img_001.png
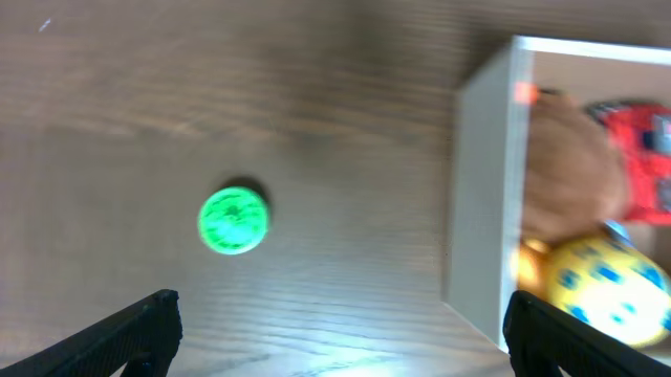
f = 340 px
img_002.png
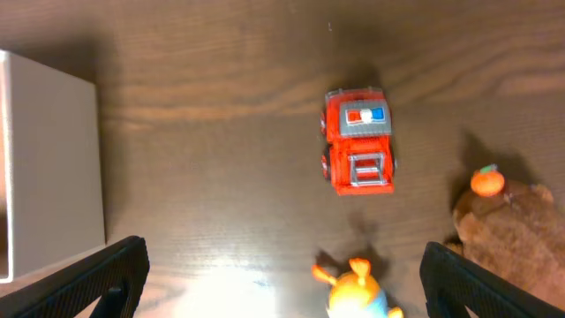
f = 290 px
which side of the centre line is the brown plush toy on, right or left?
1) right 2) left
1
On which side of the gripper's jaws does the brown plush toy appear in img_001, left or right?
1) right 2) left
1
